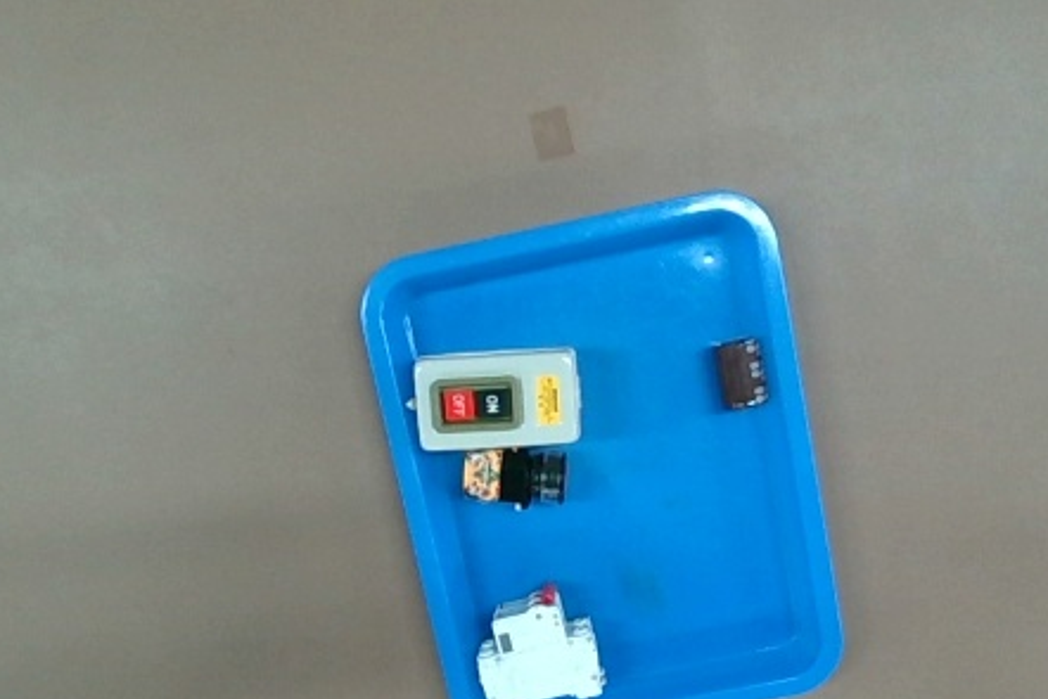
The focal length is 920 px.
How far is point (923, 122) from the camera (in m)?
0.576
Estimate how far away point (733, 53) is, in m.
0.572
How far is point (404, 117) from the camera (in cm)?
58.1
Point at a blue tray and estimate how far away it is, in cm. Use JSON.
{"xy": [686, 536], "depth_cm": 62.1}
